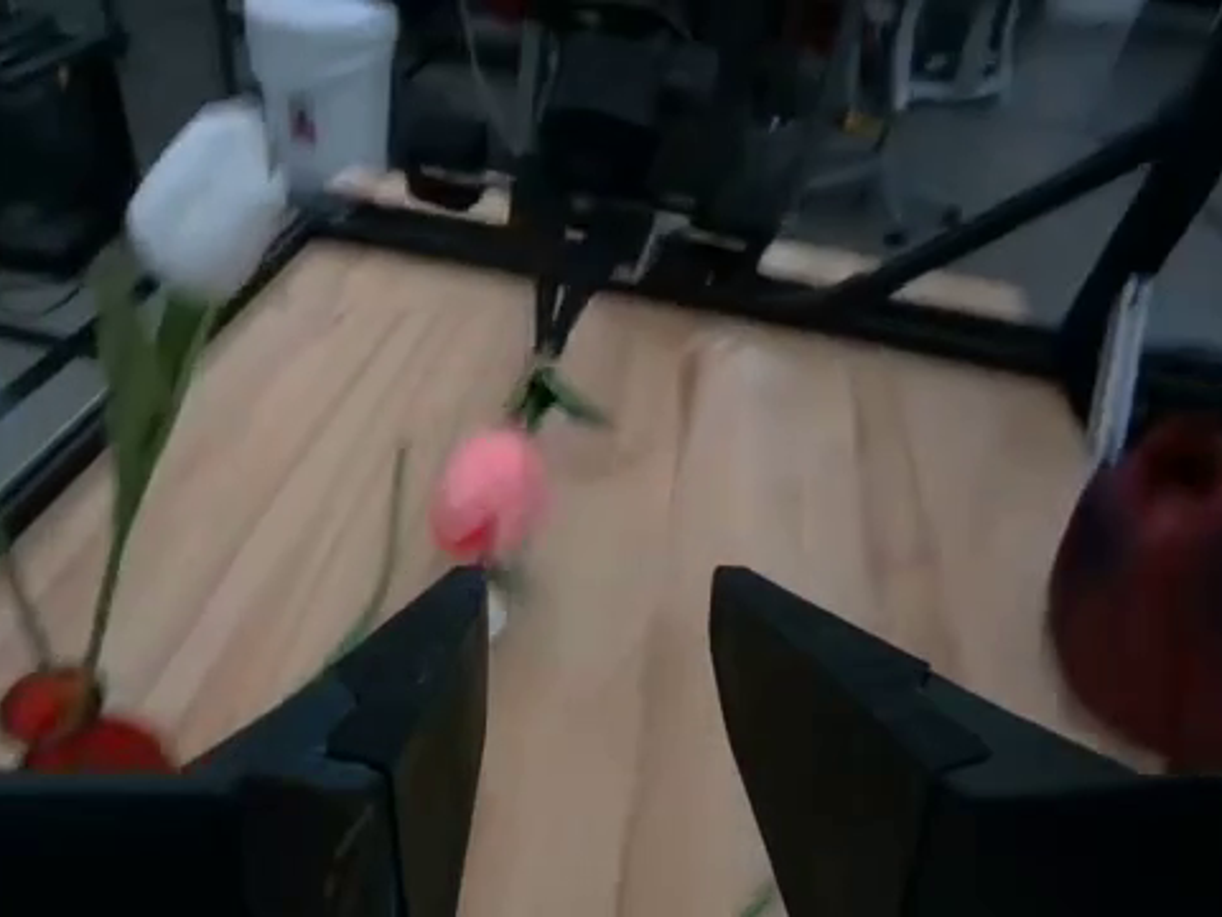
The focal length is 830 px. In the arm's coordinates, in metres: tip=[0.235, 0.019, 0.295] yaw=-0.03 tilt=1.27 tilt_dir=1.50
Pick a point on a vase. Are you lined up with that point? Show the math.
Vase: at (1192, 632)
Spot straight below the gripper: below the image
Offset right in the image ≈ 0.075 m
Offset up in the image ≈ -0.005 m (measured parallel to the ground, though from here the point appears above the landing spot)
Image right, in the arm's axes = (cos(yaw), sin(yaw)) = (cos(-0.03), sin(-0.03)) = (1.000, -0.030)
Image up, in the arm's axes = (-sin(yaw), cos(yaw)) = (0.030, 1.000)
Move = offset right * image right + offset up * image up = 0.075 * (1.000, -0.030) + (-0.005) * (0.030, 1.000) = (0.075, -0.007) m
Target = tip + move = (0.235, 0.019) + (0.075, -0.007) = (0.310, 0.012) m
Length of the move = sqrt(0.075^2 + (-0.007)^2) = 0.075 m
Lined up (within 0.02 m)? 0.075 >= 0.02, so no
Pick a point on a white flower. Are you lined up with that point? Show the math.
White flower: at (207, 205)
Spot straight below the gripper: below the image
Offset right in the image ≈ -0.093 m
Offset up in the image ≈ 0.129 m
Image right, in the arm's axes = (cos(yaw), sin(yaw)) = (cos(-0.03), sin(-0.03)) = (1.000, -0.030)
Image up, in the arm's axes = (-sin(yaw), cos(yaw)) = (0.030, 1.000)
Move = offset right * image right + offset up * image up = -0.093 * (1.000, -0.030) + 0.129 * (0.030, 1.000) = (-0.089, 0.132) m
Target = tip + move = (0.235, 0.019) + (-0.089, 0.132) = (0.146, 0.151) m
Length of the move = sqrt((-0.089)^2 + 0.132^2) = 0.159 m
Lined up (within 0.02 m)? 0.159 >= 0.02, so no
